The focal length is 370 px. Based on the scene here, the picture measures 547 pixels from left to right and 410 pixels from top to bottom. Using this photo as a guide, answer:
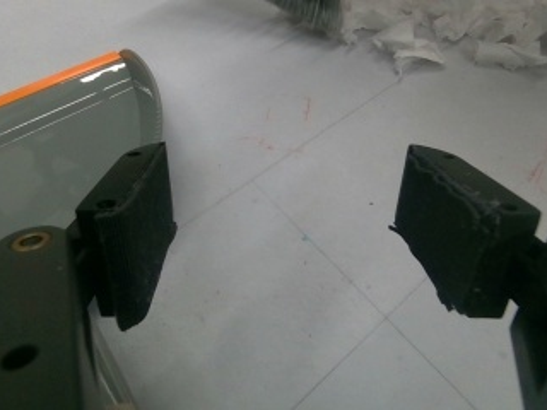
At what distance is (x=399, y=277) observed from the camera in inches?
6.73

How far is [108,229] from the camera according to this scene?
7.4cm

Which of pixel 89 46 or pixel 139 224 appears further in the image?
pixel 89 46

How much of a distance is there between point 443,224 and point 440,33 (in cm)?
22.1

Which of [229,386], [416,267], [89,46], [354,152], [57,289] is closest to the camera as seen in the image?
[57,289]

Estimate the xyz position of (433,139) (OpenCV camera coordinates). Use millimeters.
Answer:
(91, -37, 213)

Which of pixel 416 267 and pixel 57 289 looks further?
pixel 416 267

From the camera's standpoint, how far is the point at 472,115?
22.2cm

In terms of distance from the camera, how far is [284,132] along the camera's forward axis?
0.699 ft

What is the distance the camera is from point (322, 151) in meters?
0.21

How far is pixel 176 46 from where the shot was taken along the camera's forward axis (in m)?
0.25

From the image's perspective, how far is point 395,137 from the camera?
213 mm

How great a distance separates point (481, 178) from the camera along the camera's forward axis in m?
0.09

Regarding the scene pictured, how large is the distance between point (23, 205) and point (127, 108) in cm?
7.8

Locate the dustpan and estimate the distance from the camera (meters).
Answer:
[5, 163], 0.196 meters

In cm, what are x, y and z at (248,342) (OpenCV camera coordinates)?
(-1.0, 5.7, 15.4)

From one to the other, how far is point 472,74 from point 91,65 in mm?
243

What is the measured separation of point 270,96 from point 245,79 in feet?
0.07
